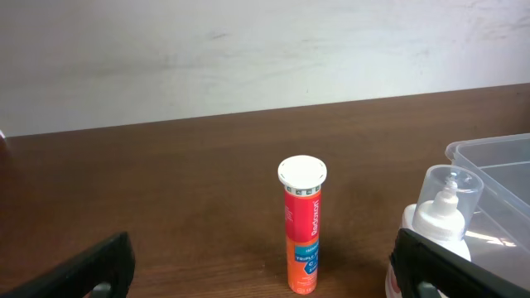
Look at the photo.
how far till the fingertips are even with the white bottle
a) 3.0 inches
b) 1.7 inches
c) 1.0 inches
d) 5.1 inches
a
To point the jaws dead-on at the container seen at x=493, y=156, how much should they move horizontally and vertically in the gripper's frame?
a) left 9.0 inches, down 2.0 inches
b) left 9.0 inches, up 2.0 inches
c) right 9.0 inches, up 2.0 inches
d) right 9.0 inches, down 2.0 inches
d
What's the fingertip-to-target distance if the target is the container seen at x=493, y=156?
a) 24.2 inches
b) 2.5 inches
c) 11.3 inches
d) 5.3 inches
c
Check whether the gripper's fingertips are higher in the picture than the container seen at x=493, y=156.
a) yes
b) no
b
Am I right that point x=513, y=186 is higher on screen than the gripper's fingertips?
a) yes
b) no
a
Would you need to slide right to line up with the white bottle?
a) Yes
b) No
a
